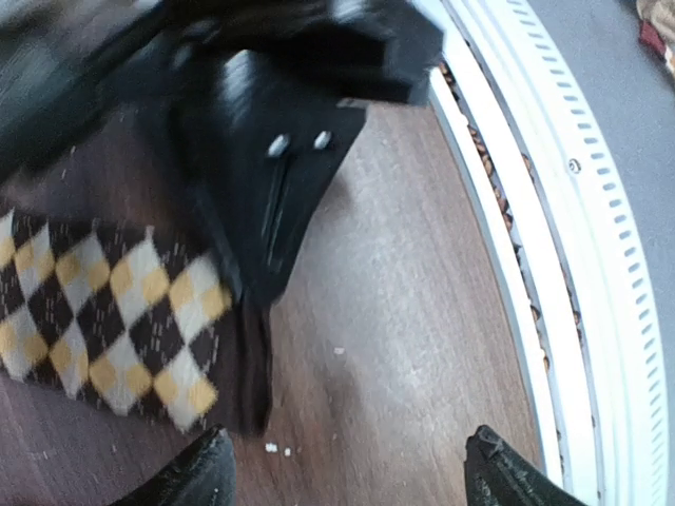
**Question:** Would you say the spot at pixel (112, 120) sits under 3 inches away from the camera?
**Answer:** No.

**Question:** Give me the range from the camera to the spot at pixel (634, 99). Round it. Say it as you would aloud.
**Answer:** Eight inches.

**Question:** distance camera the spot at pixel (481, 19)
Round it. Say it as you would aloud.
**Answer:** Eight inches.

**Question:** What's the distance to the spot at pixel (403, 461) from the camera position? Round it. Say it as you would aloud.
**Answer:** Six inches.

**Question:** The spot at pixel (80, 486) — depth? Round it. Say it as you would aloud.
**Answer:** Four inches.

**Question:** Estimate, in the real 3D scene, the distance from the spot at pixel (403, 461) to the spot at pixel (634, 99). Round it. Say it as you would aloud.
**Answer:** Thirteen inches.

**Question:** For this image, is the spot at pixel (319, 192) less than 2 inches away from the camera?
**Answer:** No.

